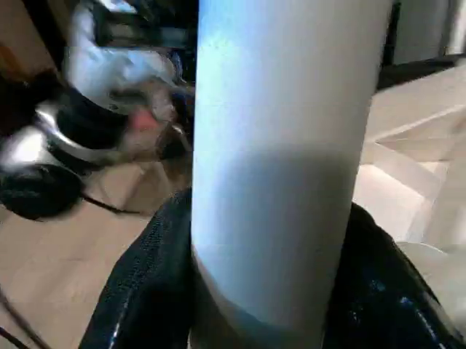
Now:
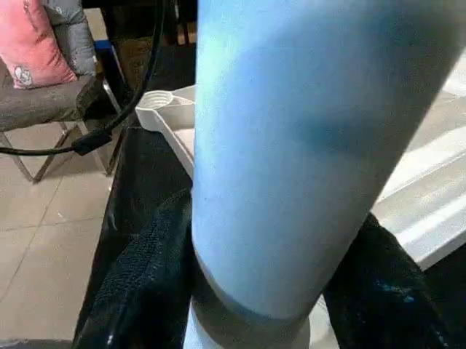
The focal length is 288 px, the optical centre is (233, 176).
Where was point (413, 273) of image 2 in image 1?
on the gripper
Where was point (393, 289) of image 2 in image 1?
on the gripper
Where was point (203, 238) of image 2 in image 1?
on the gripper
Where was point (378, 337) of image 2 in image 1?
on the gripper
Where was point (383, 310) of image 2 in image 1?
on the gripper
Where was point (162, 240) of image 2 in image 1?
on the gripper
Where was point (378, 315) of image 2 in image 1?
on the gripper
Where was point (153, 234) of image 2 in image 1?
on the gripper
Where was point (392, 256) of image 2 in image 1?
on the gripper
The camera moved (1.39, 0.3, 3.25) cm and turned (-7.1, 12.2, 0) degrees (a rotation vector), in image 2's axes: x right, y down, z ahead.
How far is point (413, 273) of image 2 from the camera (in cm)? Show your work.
Same point in image 1: it moves with the camera, so can't triangulate
Estimated depth ≈ 6.3 cm
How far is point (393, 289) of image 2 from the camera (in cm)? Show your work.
Same point in image 1: it moves with the camera, so can't triangulate
Estimated depth ≈ 6.1 cm
